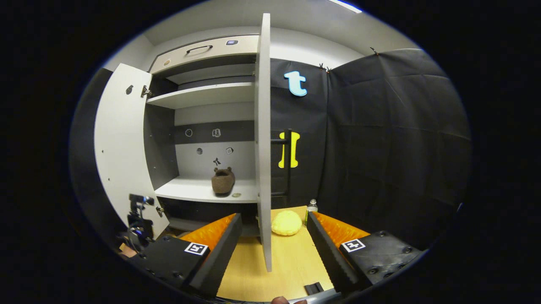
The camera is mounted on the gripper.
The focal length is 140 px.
depth order the point at <266, 93> vs the point at <255, 228> - farther:
the point at <255, 228>
the point at <243, 85> depth estimate:
40.8 centimeters
distance camera to the point at <212, 97>:
51.1 centimeters
